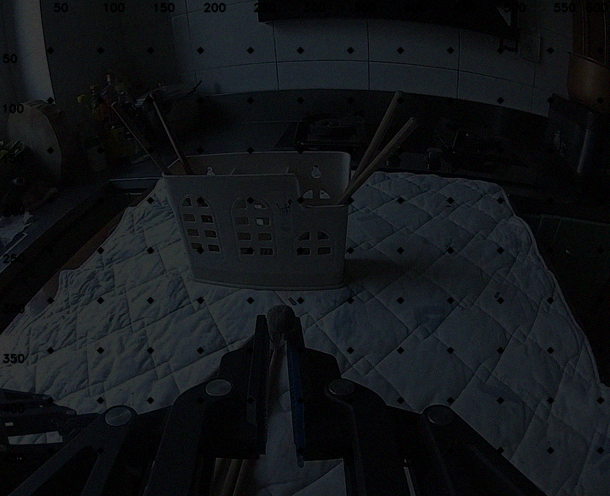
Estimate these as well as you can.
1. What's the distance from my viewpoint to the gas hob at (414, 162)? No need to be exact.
0.76m.
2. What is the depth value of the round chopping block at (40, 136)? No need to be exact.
0.65m.
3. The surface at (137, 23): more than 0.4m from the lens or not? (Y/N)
Y.
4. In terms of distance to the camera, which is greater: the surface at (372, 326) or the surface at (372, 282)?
The surface at (372, 282).
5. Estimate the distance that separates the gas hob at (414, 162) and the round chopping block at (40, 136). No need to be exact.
1.04m.
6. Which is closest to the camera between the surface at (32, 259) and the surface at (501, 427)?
The surface at (501, 427).
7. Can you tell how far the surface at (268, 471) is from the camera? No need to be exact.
0.20m.
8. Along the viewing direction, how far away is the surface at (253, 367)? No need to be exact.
0.09m.
